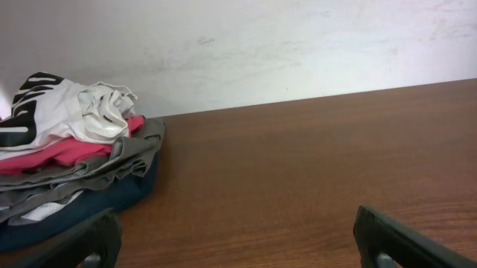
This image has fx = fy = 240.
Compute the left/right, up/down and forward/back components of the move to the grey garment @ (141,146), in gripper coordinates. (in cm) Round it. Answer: Move 14 cm left, 10 cm down and 24 cm forward.
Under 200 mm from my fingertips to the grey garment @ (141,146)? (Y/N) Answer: N
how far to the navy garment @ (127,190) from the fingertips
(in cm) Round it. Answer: It measures 28 cm.
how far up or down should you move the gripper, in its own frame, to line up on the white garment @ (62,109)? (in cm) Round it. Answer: It's 5 cm down in the gripper's frame.
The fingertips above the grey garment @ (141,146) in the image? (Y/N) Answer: N.
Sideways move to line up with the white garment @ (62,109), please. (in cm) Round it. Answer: For the white garment @ (62,109): 26 cm left.
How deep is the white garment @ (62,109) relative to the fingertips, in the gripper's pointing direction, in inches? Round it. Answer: Approximately 10 in.
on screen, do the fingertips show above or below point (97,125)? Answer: In the photo, the fingertips are below point (97,125).
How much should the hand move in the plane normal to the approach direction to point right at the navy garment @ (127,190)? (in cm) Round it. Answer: Move 15 cm left and 14 cm down.
